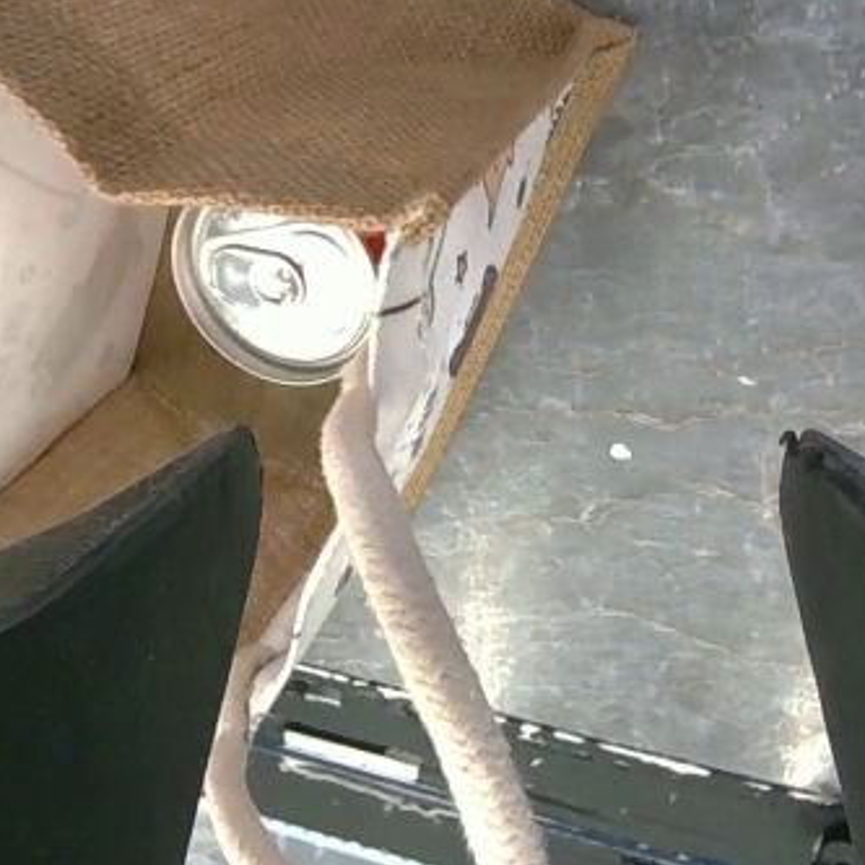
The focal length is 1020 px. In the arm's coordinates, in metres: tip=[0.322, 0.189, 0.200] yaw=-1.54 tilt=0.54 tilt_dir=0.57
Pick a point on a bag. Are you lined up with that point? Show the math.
Bag: pixel (71, 48)
Spot straight below the gripper: (700, 159)
Gap right in the image ≈ -0.108 m
Gap up in the image ≈ 0.048 m
Image right, in the arm's axes = (cos(yaw), sin(yaw)) = (cos(-1.54), sin(-1.54)) = (0.031, -1.000)
Image up, in the arm's axes = (-sin(yaw), cos(yaw)) = (1.000, 0.031)
Move = gap right * image right + gap up * image up = -0.108 * (0.031, -1.000) + 0.048 * (1.000, 0.031) = (0.045, 0.109) m
New position = tip + move = (0.322, 0.189) + (0.045, 0.109) = (0.367, 0.298) m
Length of the move = sqrt(0.045^2 + 0.109^2) = 0.118 m
Lined up (within 0.02 m)? 0.118 >= 0.02, so no
